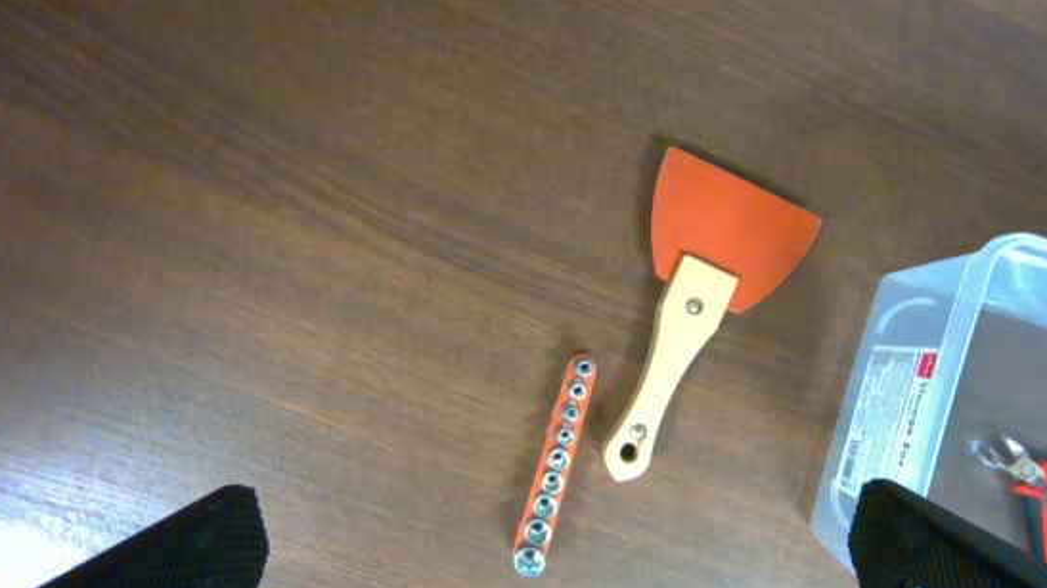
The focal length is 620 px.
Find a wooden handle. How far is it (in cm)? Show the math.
Pixel: (699, 292)
Edges: (609, 472), (712, 267)
Apparent span = sqrt((712 - 609)^2 + (472 - 267)^2) = 229 px
True span: about 12.7 cm
Depth = focal length * true span / apparent span = 620 * 12.7 / 229 = 34.4 cm
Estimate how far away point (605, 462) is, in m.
0.342
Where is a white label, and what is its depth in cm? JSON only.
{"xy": [891, 426], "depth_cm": 30.2}
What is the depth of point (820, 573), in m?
0.361
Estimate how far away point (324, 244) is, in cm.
34.8
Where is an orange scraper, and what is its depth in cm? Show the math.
Pixel: (734, 236)
Edges: (608, 467), (746, 182)
Apparent span = sqrt((746 - 608)^2 + (467 - 182)^2) = 317 px
True span: about 17.7 cm
Depth = focal length * true span / apparent span = 620 * 17.7 / 317 = 34.6 cm
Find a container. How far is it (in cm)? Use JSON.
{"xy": [1017, 343], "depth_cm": 37.3}
